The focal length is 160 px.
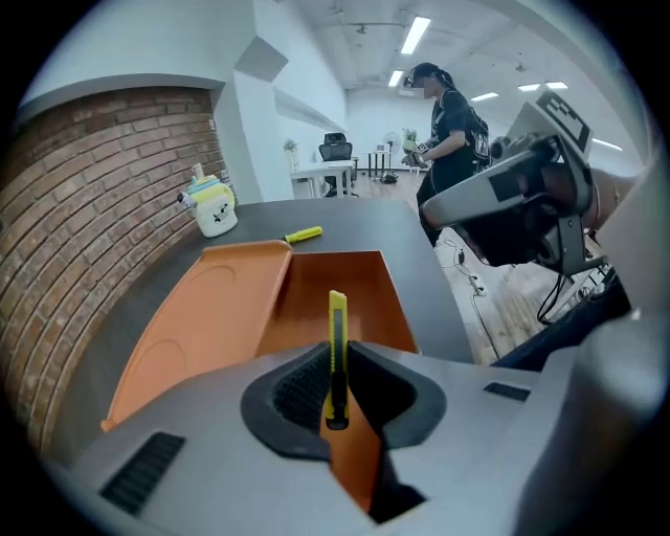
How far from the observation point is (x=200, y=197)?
1.056ft

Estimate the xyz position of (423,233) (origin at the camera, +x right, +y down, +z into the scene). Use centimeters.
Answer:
(19.8, -7.5, 32.6)

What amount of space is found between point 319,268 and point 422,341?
150 millimetres

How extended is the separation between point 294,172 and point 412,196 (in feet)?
8.325

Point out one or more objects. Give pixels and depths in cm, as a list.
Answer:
- yellow utility knife (335,325): 11.1 cm

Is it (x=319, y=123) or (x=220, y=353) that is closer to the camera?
(x=220, y=353)

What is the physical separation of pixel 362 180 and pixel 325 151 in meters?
2.143

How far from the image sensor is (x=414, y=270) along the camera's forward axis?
0.239 metres

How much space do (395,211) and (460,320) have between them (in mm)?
345

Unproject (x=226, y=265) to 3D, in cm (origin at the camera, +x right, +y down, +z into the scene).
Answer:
(-13.1, -0.2, 16.8)

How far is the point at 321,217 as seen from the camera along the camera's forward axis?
419 mm

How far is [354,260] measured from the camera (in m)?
0.192

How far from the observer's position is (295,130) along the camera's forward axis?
1.554 metres

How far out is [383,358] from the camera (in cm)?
7.6

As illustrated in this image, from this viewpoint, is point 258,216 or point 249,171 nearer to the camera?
point 258,216

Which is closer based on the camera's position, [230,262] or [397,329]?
[397,329]

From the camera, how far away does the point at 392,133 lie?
3.675 m

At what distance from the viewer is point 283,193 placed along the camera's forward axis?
42.50 inches
